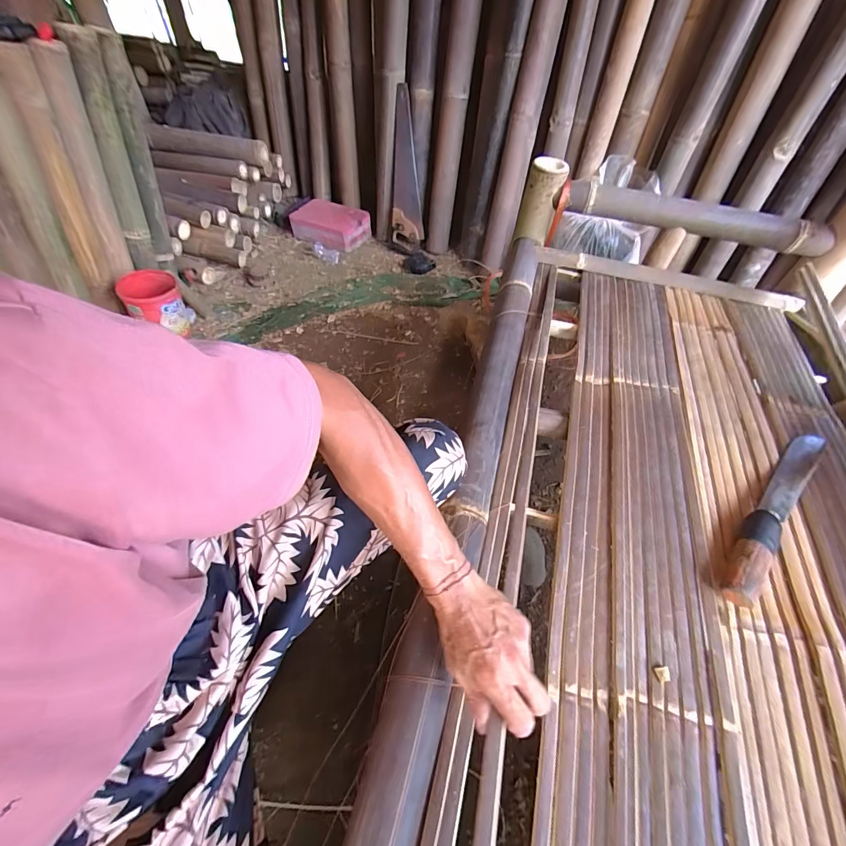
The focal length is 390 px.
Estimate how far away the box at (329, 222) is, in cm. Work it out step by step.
Endpoints: (289, 214), (370, 236)
Actual size: about 32.8 cm
Size in pixels = sqrt((370 - 289)^2 + (236 - 214)^2) = 84 px
Depth = focal length * actual size / size in pixels = 390 * 32.8 / 84 = 152.3 cm
